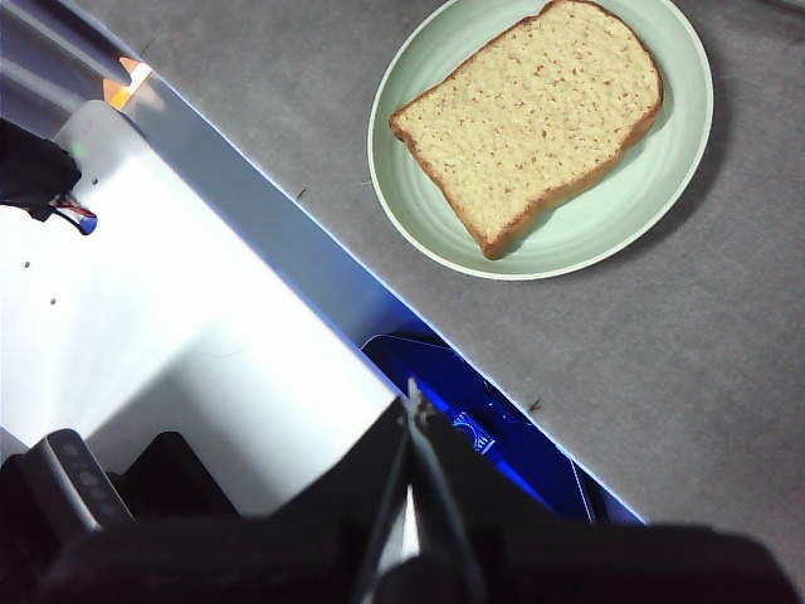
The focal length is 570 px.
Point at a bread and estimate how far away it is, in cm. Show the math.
Pixel: (544, 110)
Opposite edges: (440, 189), (639, 40)
Span in the image = √((639 − 440)² + (189 − 40)²) = 249 px
Physical span ≈ 13.9 cm
Distance from the camera = focal length × physical span ÷ span in the image = 570 × 13.9 ÷ 249 = 31.8 cm
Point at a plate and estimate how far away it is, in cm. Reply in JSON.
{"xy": [608, 217], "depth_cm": 32.8}
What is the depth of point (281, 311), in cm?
38.8
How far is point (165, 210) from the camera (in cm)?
43.9
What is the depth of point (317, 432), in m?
0.361
